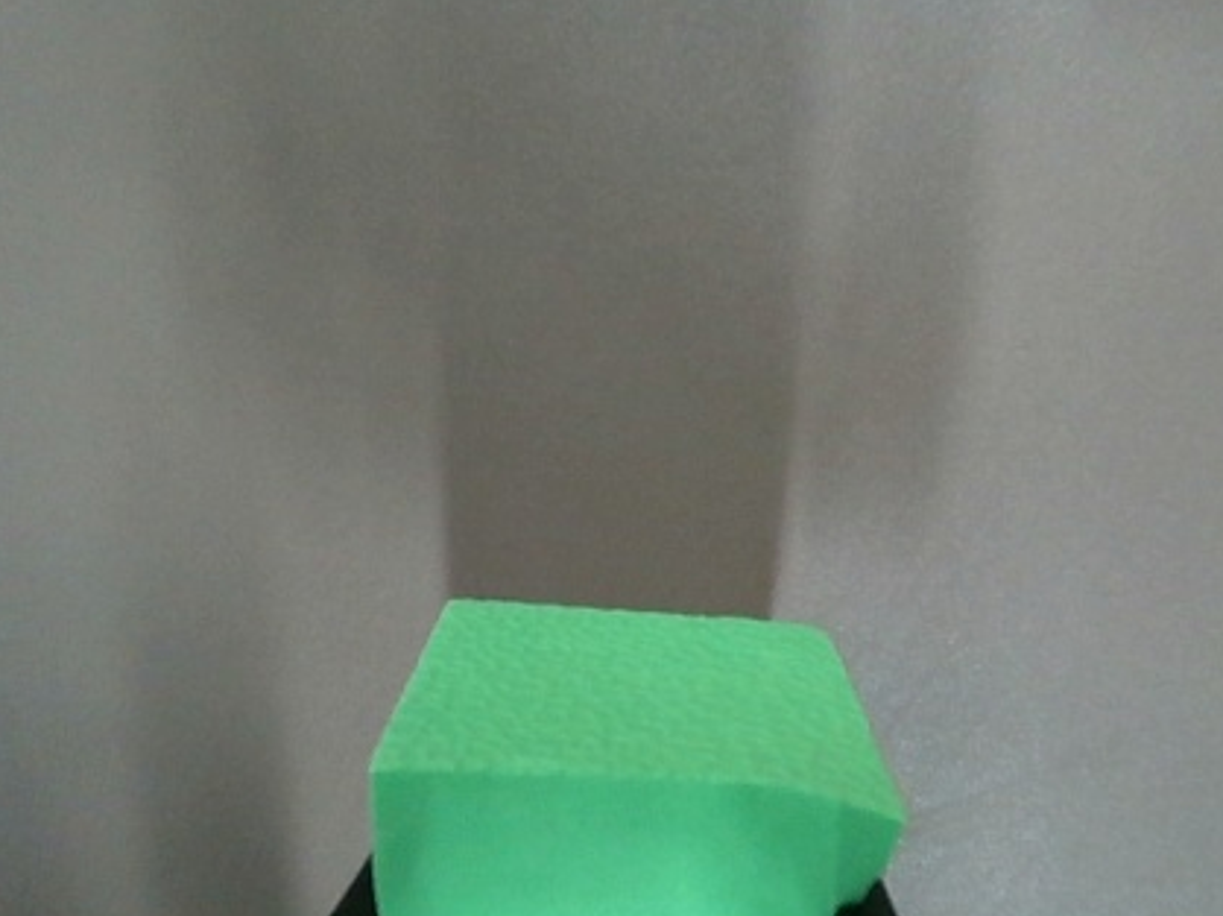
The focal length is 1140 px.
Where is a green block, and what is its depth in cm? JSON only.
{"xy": [633, 803], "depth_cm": 12.5}
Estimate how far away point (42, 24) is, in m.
0.21
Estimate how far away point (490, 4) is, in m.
0.20
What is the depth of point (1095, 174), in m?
0.20
